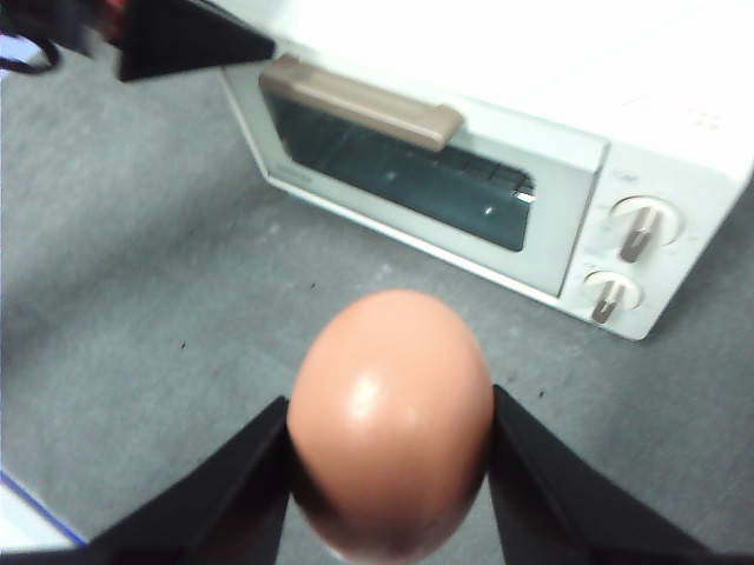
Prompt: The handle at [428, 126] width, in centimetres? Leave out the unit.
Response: 2.4

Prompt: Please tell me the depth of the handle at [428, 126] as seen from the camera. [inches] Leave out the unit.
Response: 11.8

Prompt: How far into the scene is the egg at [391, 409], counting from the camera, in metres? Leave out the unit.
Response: 0.091

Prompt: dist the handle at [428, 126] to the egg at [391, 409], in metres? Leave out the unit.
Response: 0.237

